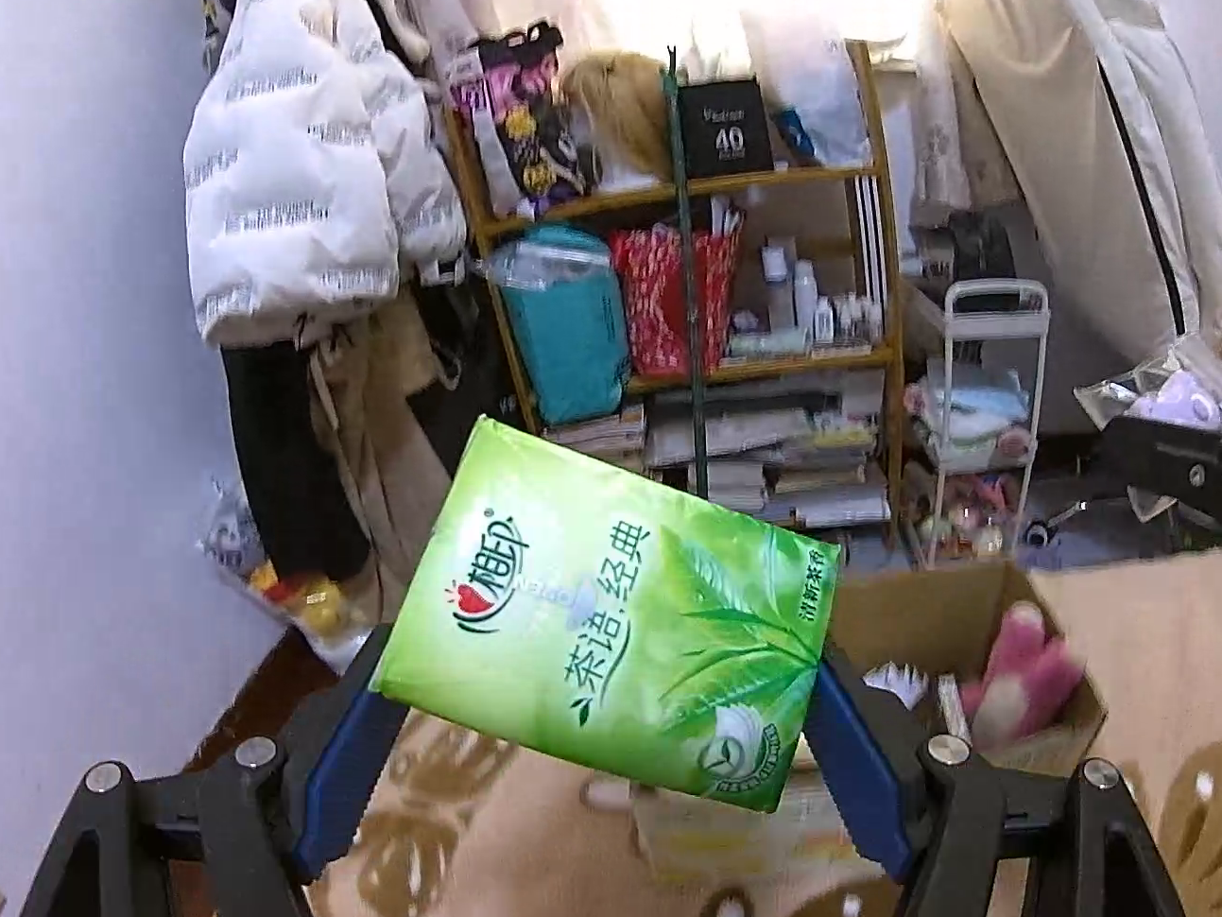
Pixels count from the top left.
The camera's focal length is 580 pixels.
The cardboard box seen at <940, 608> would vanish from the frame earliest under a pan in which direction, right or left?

left

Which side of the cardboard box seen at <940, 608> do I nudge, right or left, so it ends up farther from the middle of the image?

left

